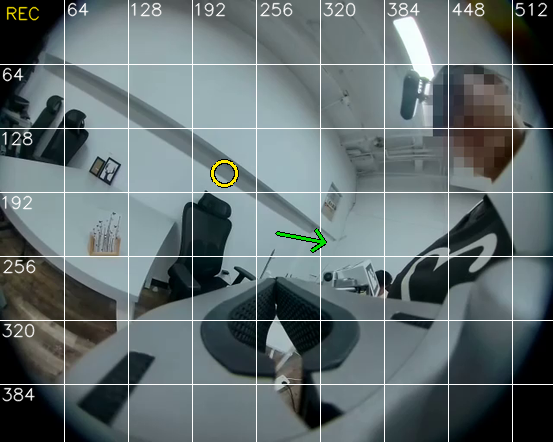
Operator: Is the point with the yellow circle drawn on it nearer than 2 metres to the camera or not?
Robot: yes
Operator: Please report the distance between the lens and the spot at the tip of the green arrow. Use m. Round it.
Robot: 2.1
